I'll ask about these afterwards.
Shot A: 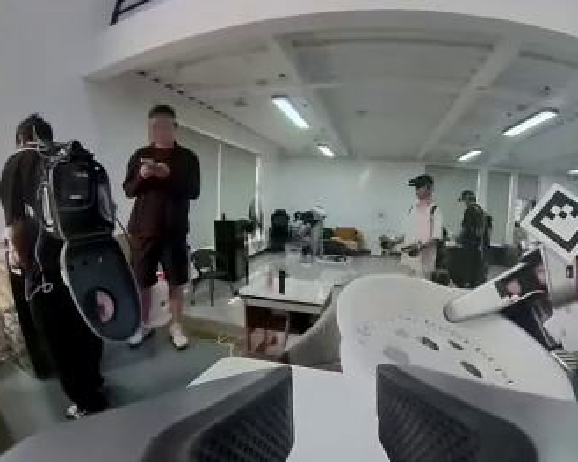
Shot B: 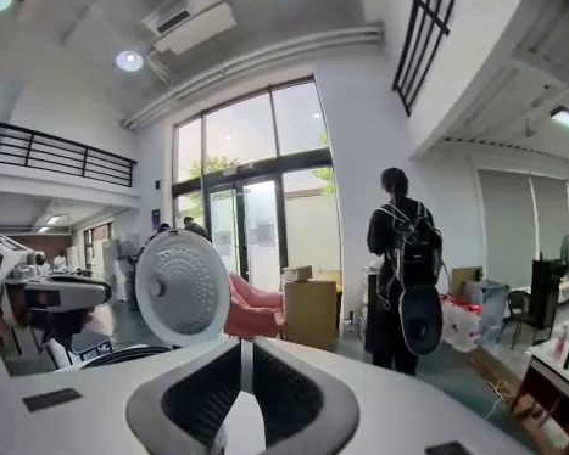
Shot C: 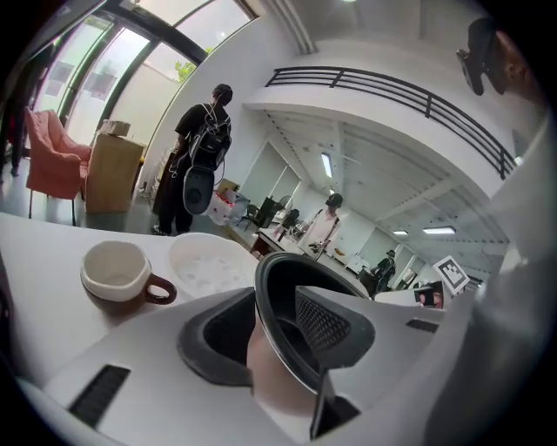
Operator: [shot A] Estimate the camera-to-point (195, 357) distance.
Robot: Looks like 5.9ft.
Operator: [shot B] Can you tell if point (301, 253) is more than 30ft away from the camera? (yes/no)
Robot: No.
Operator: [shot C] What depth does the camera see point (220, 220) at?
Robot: That's 8.0ft.
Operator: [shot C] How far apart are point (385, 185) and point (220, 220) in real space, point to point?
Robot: About 12.3ft apart.
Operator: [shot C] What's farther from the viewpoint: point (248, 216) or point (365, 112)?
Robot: Point (248, 216) is further.
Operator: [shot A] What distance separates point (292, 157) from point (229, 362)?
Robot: Approximately 16.7ft.
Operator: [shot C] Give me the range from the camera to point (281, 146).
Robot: I'd estimate 12.1ft.
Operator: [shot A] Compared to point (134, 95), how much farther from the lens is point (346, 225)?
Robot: Point (346, 225) is farther by 7.7ft.
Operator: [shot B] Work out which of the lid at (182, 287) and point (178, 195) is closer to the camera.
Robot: Should be the lid at (182, 287).
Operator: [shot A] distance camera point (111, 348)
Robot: Somewhere near 5.9ft.
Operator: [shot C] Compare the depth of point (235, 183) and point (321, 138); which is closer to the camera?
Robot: That would be point (321, 138).
